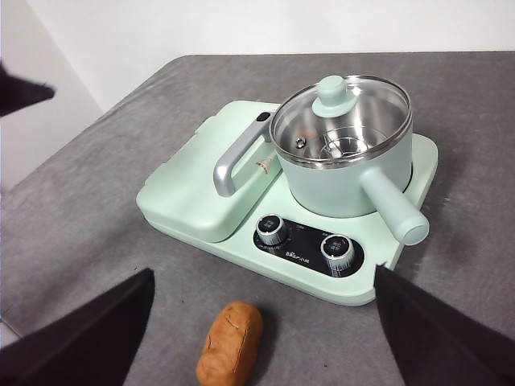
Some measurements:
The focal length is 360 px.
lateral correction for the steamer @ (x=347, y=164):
Right
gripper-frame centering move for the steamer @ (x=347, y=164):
Right 8.3 centimetres, down 3.4 centimetres
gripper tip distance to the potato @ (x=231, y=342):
27.4 centimetres
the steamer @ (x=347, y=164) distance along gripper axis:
24.4 centimetres
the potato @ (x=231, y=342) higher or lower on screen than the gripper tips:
Lower
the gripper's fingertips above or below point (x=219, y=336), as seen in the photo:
Above
